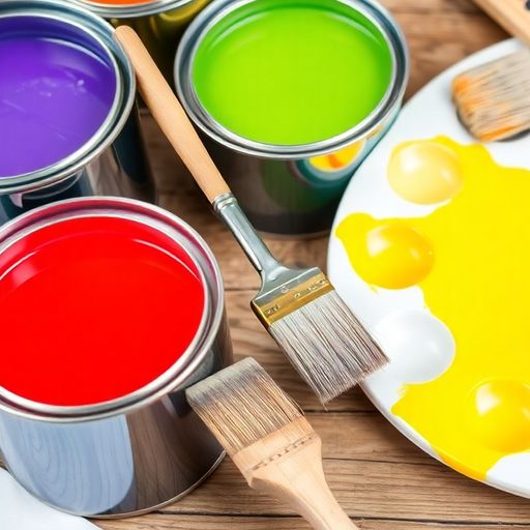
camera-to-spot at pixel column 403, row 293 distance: 72.6 centimetres
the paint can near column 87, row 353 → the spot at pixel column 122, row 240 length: 5.6 centimetres
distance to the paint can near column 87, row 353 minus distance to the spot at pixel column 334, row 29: -12.3 centimetres
